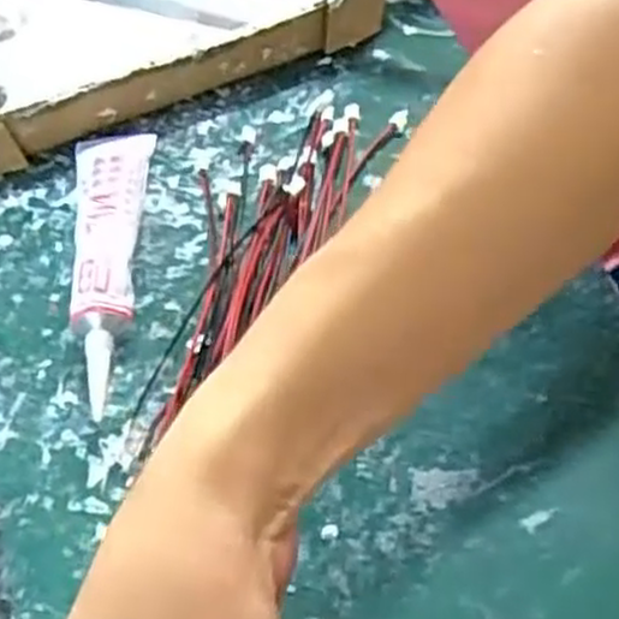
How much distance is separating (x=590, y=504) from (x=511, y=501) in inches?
1.12

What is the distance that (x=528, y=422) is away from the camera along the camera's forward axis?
350mm

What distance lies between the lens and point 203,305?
37.1cm

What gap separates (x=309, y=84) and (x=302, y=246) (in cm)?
9.2

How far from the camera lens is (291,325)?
0.256 metres

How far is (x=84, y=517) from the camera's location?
34.6cm

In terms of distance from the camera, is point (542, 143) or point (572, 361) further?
point (572, 361)

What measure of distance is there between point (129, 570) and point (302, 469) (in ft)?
0.175

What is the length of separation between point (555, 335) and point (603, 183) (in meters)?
0.086

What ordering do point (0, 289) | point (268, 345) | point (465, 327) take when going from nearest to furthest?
point (268, 345), point (465, 327), point (0, 289)

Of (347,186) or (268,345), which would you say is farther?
(347,186)

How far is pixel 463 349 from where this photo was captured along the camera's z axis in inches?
11.26

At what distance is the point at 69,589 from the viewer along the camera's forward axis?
0.338 metres

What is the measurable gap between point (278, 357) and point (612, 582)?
0.521ft

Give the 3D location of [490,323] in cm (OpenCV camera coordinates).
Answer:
(5.9, 0.4, 29.0)

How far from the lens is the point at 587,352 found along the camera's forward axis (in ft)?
1.182

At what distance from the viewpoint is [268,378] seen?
0.247 m

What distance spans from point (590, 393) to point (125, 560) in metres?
0.197

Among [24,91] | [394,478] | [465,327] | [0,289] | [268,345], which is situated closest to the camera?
[268,345]

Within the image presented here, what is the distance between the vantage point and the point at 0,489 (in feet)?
1.165

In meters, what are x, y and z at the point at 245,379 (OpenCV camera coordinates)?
(-0.018, 0.018, 0.250)

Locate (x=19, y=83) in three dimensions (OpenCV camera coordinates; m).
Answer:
(-0.148, -0.115, 0.439)

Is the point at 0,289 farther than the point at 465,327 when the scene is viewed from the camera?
Yes
